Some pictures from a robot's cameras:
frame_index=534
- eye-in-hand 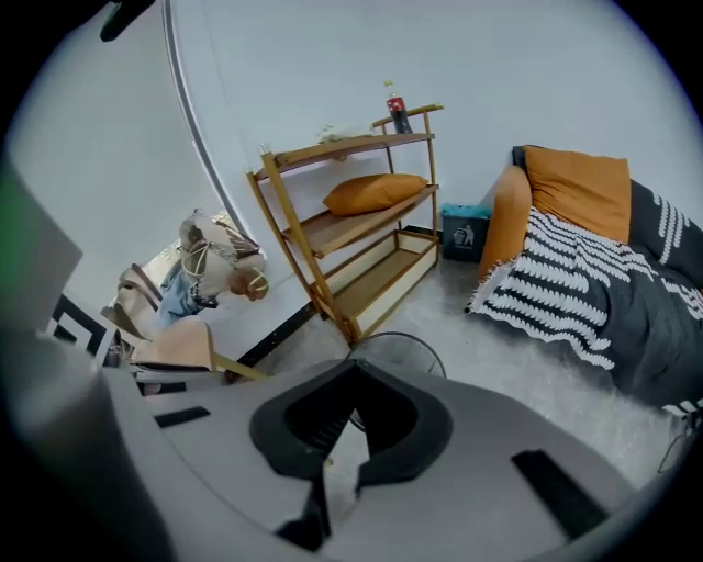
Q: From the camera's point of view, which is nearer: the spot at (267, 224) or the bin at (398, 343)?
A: bin at (398, 343)
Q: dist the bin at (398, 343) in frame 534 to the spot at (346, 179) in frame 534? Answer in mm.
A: 715
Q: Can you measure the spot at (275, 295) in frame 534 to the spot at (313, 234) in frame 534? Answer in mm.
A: 333
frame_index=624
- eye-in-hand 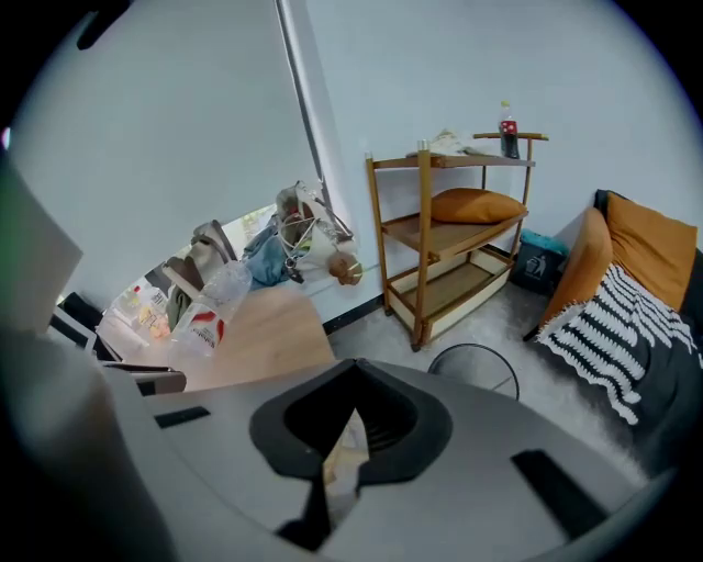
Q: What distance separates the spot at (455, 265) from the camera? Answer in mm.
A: 933
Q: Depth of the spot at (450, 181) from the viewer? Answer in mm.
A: 663
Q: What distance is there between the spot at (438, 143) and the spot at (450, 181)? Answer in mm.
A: 364
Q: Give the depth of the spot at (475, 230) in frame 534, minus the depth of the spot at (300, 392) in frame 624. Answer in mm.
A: 692
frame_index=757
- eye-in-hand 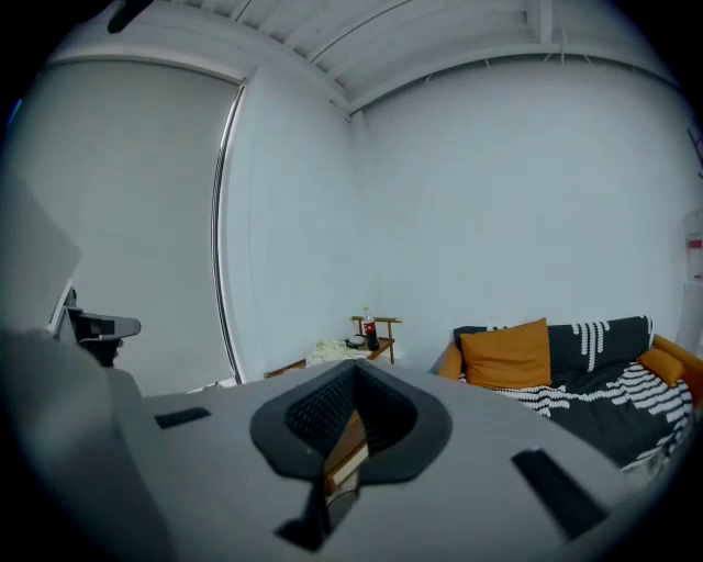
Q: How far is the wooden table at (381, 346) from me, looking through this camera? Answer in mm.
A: 871
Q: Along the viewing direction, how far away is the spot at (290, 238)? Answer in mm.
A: 811
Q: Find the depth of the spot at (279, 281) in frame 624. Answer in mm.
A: 533
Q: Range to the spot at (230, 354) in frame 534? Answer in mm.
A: 594
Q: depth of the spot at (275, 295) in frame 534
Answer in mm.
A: 662
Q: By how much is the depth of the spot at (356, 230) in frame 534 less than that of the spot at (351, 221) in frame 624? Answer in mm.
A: 174
